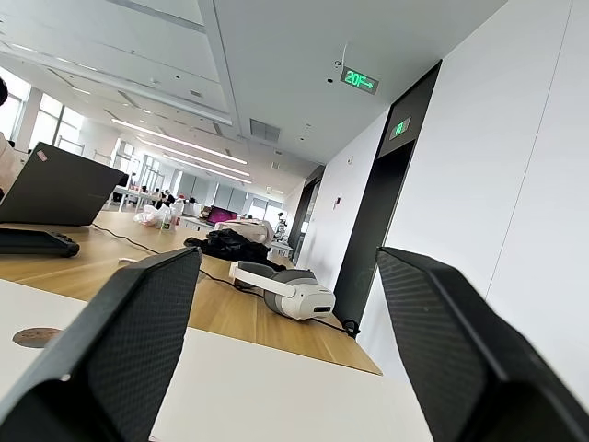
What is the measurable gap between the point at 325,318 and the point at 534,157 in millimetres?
1134

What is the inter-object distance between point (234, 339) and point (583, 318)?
3.356 feet

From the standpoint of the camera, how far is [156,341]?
74 millimetres

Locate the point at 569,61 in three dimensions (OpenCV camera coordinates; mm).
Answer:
(1111, -712, 1088)

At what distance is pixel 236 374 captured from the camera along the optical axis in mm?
349

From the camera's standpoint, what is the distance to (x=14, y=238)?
526 millimetres

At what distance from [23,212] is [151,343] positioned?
95.3 cm

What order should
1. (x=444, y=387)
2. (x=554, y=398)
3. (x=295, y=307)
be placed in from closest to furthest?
(x=554, y=398) < (x=444, y=387) < (x=295, y=307)

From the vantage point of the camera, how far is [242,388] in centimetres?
32.6

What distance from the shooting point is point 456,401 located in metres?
0.060

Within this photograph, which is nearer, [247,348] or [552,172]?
[247,348]

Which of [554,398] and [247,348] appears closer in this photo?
[554,398]

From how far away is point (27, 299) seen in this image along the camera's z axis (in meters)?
0.376

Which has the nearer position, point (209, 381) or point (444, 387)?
point (444, 387)

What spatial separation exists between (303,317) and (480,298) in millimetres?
555

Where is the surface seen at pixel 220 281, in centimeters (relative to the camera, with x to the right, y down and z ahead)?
(-19.7, 11.7, 76.4)

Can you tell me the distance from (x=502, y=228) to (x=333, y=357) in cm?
109.4

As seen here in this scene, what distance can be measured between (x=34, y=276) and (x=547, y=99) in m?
1.761

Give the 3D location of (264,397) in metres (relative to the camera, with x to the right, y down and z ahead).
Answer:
(-0.032, 0.182, 0.320)

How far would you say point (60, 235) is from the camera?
2.031 ft

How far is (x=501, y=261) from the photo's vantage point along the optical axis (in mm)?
1137

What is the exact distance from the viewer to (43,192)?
0.754 metres

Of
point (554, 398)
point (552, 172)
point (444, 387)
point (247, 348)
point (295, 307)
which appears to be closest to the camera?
point (554, 398)
